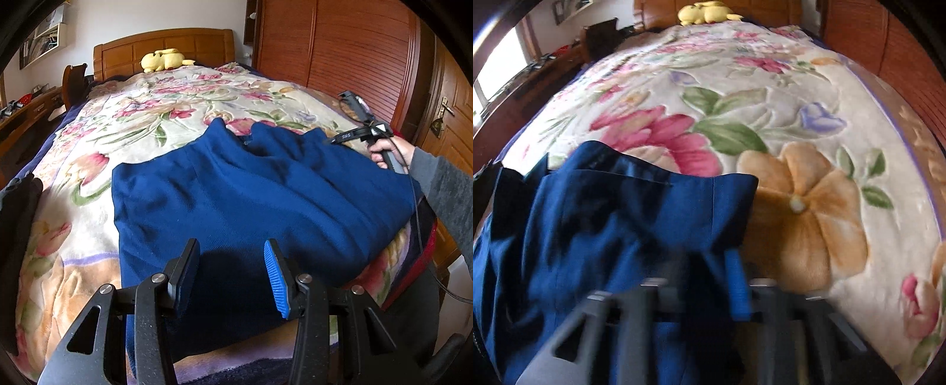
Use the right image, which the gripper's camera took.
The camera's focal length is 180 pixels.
Is it pixel (819, 148) or pixel (838, 250) that's closer to the camera?
pixel (838, 250)
how far between the blue garment seen at (606, 237) and pixel (638, 140)
15.1cm
distance camera the blue garment seen at (606, 237)
12.8cm
Pixel (684, 101) — depth?
26.8cm
how far away is pixel (684, 101) from pixel (603, 128)
14.8cm
Depth to pixel (638, 140), please.
22.8cm
Which one is more in the foreground, pixel (670, 203) or pixel (781, 71)?
pixel (670, 203)
